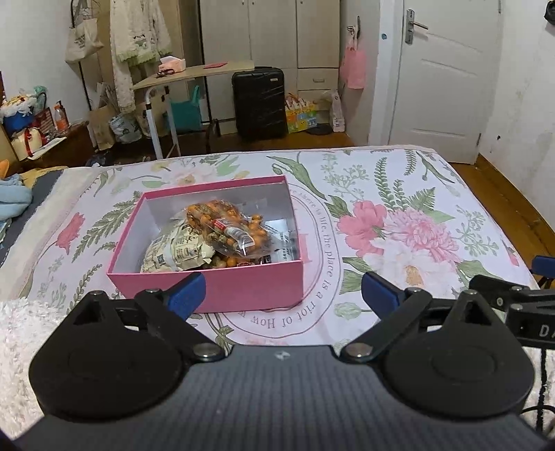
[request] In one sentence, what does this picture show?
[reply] A black two-fingered gripper is held over a bed, where an open box holds several packets.
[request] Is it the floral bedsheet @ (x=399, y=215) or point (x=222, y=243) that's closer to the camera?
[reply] point (x=222, y=243)
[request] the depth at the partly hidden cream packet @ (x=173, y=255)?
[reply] about 14.4 inches
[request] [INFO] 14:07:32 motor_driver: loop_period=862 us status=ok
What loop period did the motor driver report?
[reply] The motor driver reported a loop period of 862 us.
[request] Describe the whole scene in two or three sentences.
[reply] An open pink box with packets inside rests on a bed covered with a flower-patterned sheet, and dark gripper fingers reach in from the bottom of the view. Behind the bed are a small table, a black suitcase and some bags on a wooden floor. A white door stands at the back right, and the left side of the room is cluttered.
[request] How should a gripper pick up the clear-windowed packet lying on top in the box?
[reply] Gently, without crushing or tearing it.
